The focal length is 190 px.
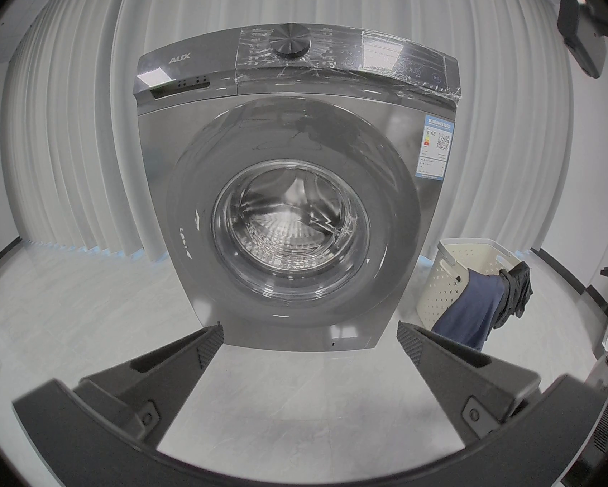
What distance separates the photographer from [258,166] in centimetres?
28.1

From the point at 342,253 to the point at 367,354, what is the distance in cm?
46.0

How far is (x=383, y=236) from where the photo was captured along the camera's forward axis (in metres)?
0.318

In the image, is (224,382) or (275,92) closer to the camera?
(275,92)

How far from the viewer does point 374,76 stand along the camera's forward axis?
0.203 metres

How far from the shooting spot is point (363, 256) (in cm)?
35.5

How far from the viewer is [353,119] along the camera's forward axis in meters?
0.221

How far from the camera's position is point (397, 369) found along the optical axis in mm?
538

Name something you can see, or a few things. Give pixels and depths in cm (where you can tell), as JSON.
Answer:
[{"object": "navy blue garment", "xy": [475, 309]}, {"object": "cream laundry basket", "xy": [457, 274], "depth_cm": 50.3}, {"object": "dark grey washing machine", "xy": [292, 188], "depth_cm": 32.7}, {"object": "black garment", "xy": [516, 289]}]

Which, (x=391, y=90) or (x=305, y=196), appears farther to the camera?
(x=305, y=196)

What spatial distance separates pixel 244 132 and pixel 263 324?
48.2cm

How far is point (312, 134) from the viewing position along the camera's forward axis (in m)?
0.239

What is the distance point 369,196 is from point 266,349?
594 mm

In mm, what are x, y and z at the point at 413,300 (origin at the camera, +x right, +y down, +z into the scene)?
(533, 284, 811)

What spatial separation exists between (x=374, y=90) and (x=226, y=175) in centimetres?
27.2

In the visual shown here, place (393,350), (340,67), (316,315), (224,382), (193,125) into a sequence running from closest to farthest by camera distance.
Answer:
(340,67) < (193,125) < (316,315) < (224,382) < (393,350)

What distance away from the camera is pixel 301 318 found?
443 millimetres

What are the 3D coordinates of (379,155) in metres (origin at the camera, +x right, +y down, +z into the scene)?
(0.110, -0.127, 0.241)
